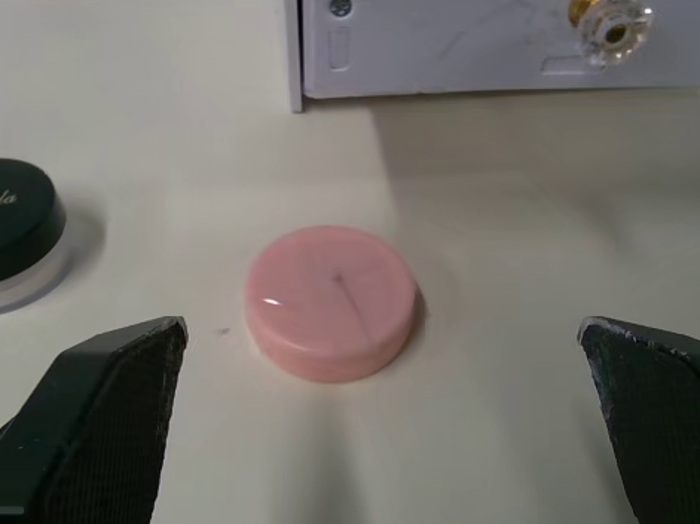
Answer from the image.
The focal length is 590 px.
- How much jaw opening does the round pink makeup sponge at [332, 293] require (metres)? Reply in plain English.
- A grasp on the round pink makeup sponge at [332, 293] requires a jaw opening of about 0.053 metres.
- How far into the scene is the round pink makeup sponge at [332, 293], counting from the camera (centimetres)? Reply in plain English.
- The round pink makeup sponge at [332, 293] appears at a camera distance of 18.7 centimetres.
